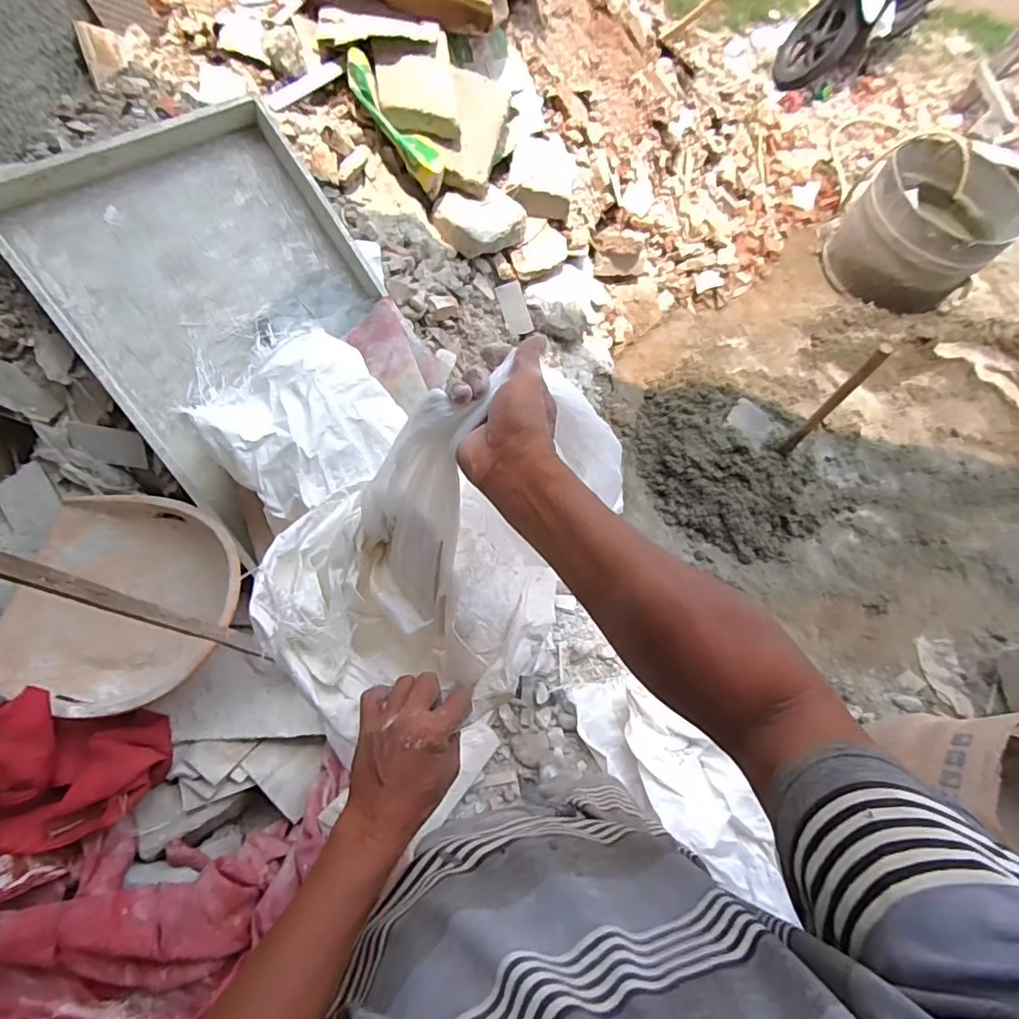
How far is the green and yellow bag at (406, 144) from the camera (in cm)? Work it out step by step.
Edges: (346, 61), (442, 184)
Real size ≈ 42.0 cm
Size in the image = √((442 − 346)² + (184 − 61)²) = 156 px
Focal length ≈ 540 px
Depth = focal length × real size / size in the image = 540 × 42.0 / 156 = 145.4 cm
